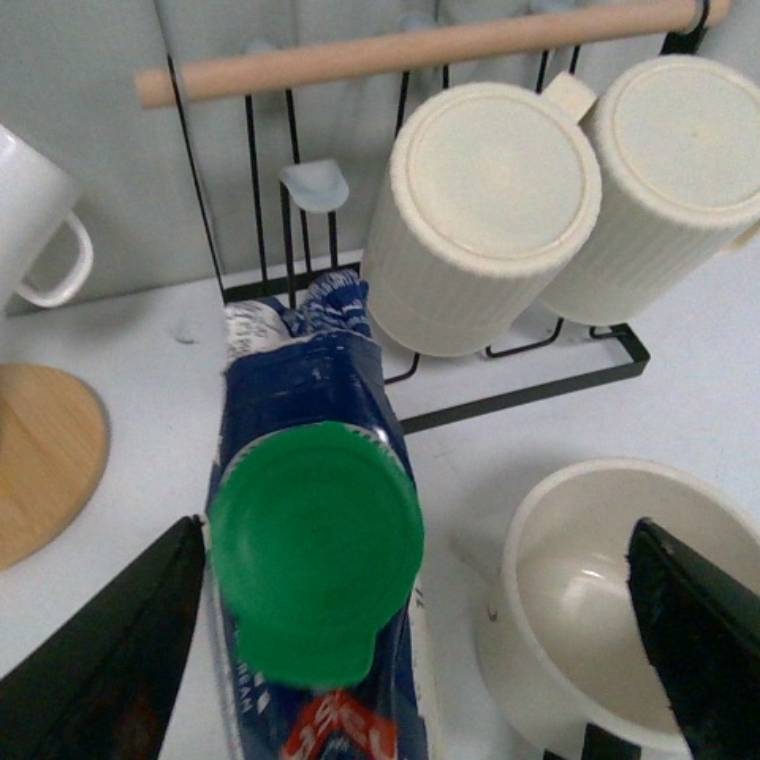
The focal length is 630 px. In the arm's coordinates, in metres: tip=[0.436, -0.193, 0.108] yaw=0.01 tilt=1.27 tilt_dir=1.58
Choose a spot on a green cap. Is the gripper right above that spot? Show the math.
Green cap: at (315, 570)
Spot straight below the gripper: (402, 523)
Error right in the image ~ -0.012 m
Error up in the image ~ -0.015 m
Image right, in the arm's axes = (cos(yaw), sin(yaw)) = (cos(0.01), sin(0.01)) = (1.000, 0.010)
Image up, in the arm's axes = (-sin(yaw), cos(yaw)) = (-0.010, 1.000)
Move = error right * image right + error up * image up = -0.012 * (1.000, 0.010) + (-0.015) * (-0.010, 1.000) = (-0.012, -0.015) m
Target = tip + move = (0.436, -0.193) + (-0.012, -0.015) = (0.424, -0.208) m
Length of the move = sqrt((-0.012)**2 + (-0.015)**2) = 0.019 m
Lined up (within 0.02 m)? 0.019 < 0.02, so yes
